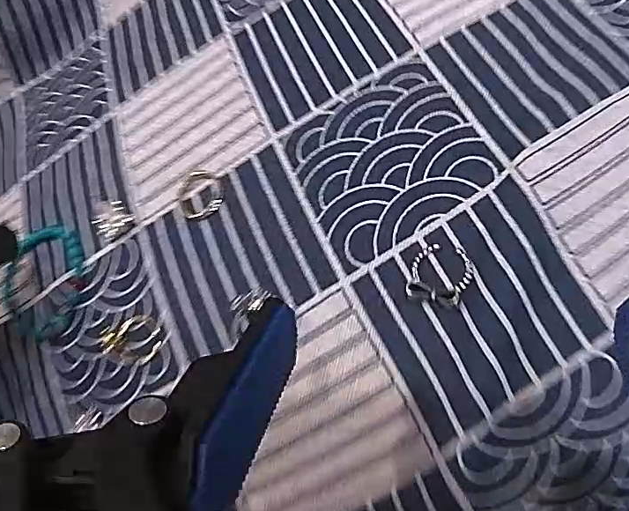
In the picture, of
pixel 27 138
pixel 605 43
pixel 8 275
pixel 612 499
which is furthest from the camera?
pixel 27 138

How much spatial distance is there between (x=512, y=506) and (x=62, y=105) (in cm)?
30.6

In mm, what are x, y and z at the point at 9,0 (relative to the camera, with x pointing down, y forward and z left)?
(-146, 282, 208)

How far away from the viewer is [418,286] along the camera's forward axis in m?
0.19

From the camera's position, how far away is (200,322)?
21.8 cm

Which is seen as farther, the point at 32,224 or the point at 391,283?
the point at 32,224

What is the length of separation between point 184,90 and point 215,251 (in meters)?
0.09

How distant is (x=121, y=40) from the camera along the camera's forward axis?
0.957ft

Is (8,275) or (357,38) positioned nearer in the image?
(357,38)

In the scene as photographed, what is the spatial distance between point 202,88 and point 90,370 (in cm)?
14.4

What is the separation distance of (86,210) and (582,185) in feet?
0.75

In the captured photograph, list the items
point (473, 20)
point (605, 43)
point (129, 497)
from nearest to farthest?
point (129, 497) → point (605, 43) → point (473, 20)

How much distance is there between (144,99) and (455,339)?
0.640 ft

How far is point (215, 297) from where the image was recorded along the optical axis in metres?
0.22

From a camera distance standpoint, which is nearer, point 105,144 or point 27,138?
point 105,144

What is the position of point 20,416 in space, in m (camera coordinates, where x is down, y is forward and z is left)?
(0.085, 0.238, 0.152)

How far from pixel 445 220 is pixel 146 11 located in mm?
222

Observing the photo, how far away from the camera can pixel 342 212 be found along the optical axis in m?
0.21

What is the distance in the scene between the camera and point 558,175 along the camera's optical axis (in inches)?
7.19

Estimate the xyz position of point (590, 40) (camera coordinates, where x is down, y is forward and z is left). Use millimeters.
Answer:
(-89, 192, -114)

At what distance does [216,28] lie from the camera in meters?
0.27

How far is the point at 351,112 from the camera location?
0.22 metres

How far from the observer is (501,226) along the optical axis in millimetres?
186
